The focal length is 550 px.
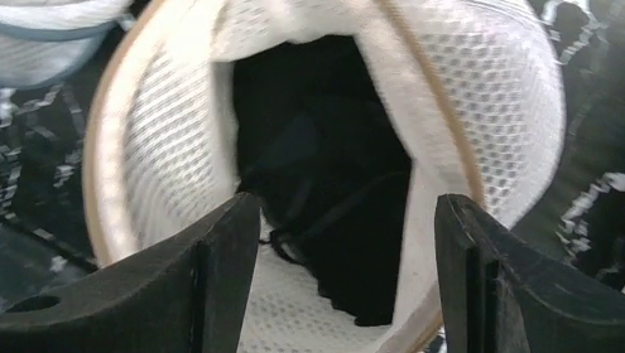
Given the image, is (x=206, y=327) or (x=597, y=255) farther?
(x=597, y=255)

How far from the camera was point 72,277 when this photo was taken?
1.315 ft

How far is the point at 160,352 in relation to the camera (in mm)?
88

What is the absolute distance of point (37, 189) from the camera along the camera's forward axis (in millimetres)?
386

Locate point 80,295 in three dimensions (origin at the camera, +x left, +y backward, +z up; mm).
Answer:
(35, -90, -18)

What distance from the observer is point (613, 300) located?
2.86 inches

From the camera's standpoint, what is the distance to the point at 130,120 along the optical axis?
18.0 centimetres

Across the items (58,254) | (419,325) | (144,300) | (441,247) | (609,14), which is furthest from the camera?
(58,254)

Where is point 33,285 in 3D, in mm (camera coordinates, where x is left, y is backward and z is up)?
(194, -414, -76)

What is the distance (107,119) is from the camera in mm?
177

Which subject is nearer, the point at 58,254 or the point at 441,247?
the point at 441,247

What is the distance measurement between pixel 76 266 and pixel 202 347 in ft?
1.05

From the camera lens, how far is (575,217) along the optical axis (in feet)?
0.90

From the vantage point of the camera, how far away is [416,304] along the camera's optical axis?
164mm

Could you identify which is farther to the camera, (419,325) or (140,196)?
(140,196)

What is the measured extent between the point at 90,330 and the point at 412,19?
109 mm

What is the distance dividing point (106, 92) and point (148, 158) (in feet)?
0.08

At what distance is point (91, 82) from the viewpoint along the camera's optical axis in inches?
13.56

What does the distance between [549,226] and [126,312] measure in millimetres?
249

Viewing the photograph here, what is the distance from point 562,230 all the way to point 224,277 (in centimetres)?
21.6

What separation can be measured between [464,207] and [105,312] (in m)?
0.09

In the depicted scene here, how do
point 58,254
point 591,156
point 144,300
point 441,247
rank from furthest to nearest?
1. point 58,254
2. point 591,156
3. point 441,247
4. point 144,300

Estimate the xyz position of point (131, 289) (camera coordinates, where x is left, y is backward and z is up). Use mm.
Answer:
(28, -91, -18)
